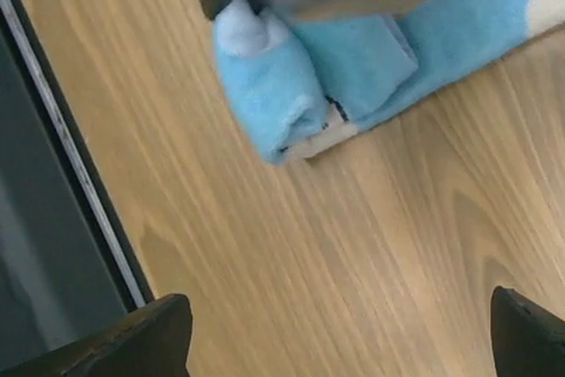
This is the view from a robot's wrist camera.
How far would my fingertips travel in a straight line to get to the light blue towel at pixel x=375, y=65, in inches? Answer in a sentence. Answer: Measured at the fingertips, my distance to the light blue towel at pixel x=375, y=65 is 5.7 inches.
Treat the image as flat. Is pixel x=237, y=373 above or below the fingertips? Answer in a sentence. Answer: In the image, pixel x=237, y=373 is below the fingertips.
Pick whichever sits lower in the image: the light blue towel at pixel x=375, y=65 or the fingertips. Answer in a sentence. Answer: The fingertips are lower in the image.
